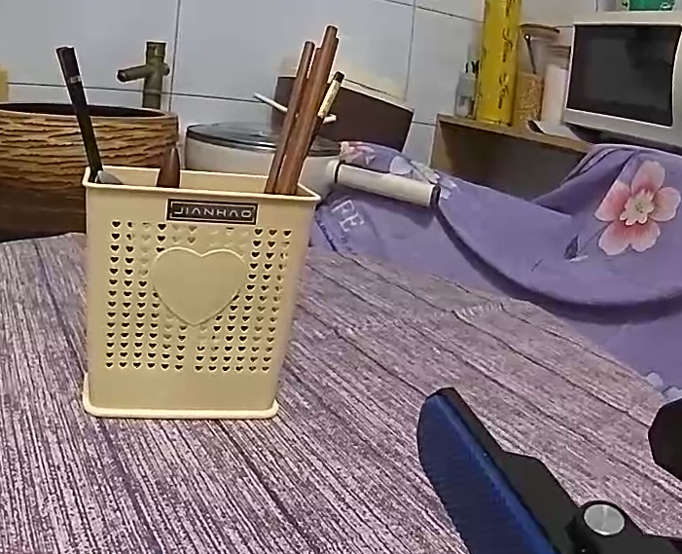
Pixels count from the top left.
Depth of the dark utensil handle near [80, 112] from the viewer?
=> 33.9cm.
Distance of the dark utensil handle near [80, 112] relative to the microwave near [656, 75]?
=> 103.3cm.
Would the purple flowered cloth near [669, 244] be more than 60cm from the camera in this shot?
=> Yep.
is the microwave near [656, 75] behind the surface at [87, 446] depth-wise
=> Yep.
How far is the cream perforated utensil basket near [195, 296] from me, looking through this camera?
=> 35.4cm.
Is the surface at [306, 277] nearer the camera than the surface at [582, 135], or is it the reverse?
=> The surface at [306, 277].
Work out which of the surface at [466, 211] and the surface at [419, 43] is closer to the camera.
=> The surface at [466, 211].
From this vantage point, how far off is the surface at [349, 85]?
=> 118.3cm.
